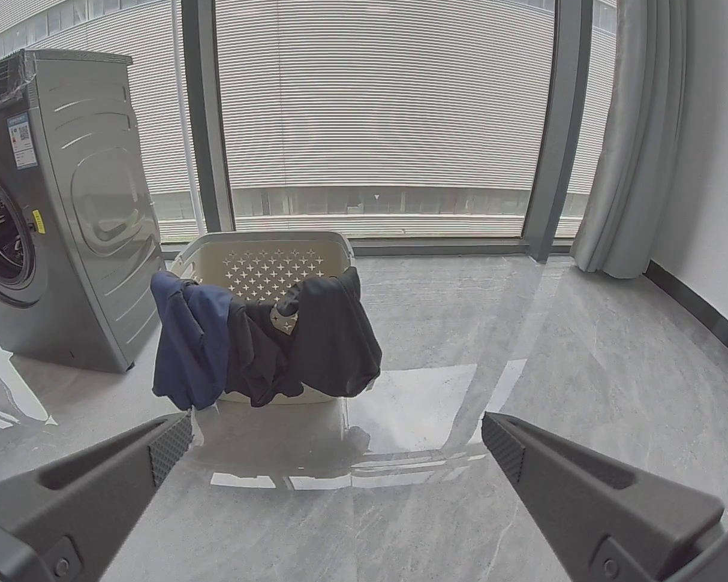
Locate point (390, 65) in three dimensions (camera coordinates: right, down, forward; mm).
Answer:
(122, -864, 1025)

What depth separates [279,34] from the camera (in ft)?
2.961

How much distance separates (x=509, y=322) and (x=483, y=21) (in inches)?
45.97

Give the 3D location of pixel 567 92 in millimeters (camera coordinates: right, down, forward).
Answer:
(871, -794, 1026)

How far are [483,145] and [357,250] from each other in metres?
0.734

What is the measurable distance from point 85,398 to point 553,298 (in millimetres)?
1615

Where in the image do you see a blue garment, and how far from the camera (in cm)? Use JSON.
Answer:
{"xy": [187, 338], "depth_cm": 50.5}

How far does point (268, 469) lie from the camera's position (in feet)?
1.931

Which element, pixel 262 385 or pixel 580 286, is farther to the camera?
pixel 580 286

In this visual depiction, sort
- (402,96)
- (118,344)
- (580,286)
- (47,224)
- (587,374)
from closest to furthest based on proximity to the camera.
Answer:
(47,224), (118,344), (587,374), (402,96), (580,286)

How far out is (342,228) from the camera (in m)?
1.397

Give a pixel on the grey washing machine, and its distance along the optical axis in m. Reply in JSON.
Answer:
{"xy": [53, 196], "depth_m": 0.430}

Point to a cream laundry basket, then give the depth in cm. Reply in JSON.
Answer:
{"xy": [260, 261], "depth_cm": 75.8}

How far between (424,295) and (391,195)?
0.484 meters

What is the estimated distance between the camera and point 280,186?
1.250 m

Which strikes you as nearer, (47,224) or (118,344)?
(47,224)

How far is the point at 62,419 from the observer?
0.561m

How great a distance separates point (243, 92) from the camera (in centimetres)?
100.9

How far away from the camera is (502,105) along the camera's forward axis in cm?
115.7

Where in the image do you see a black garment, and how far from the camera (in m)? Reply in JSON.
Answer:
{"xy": [318, 338], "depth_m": 0.534}

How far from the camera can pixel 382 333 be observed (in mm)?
968
